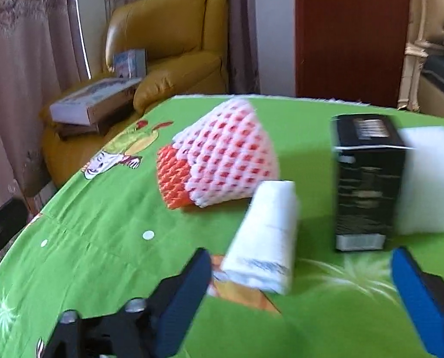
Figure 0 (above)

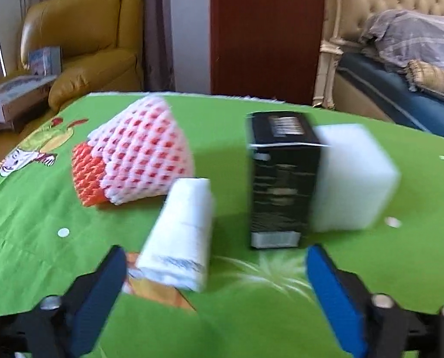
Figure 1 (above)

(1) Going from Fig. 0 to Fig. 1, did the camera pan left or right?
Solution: right
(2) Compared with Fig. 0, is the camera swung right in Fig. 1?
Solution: yes
